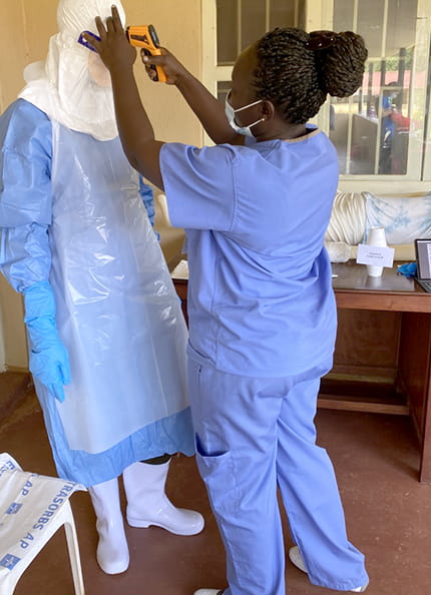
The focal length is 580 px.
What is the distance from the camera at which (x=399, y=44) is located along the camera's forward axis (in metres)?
2.45

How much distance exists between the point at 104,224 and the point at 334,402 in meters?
1.37

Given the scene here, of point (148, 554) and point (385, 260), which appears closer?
point (148, 554)

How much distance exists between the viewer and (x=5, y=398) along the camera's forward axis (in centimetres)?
261

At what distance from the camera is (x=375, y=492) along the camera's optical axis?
214 centimetres

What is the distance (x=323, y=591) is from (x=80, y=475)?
769 mm

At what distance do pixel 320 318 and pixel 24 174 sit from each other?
77 centimetres

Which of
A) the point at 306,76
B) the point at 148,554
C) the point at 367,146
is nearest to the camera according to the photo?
the point at 306,76

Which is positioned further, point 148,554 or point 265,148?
point 148,554

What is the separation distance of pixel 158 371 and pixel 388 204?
130 cm

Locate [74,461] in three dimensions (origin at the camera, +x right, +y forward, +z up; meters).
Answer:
(-0.38, 1.57, -0.44)

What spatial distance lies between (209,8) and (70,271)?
1.57 m

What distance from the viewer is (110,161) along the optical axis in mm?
1514

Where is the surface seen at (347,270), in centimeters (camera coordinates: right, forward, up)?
(52, 229, 10)

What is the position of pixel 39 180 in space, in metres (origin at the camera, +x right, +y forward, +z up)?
(-0.42, 1.37, 0.28)

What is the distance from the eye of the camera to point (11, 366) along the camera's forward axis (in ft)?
9.33

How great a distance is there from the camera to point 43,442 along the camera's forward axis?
2412mm

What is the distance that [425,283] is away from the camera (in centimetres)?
208

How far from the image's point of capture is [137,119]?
119 cm

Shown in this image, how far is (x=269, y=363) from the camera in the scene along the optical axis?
1.28m

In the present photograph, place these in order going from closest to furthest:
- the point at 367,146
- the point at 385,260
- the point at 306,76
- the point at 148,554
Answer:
the point at 306,76
the point at 148,554
the point at 385,260
the point at 367,146

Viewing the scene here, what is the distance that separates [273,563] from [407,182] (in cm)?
179

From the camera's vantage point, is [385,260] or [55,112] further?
[385,260]
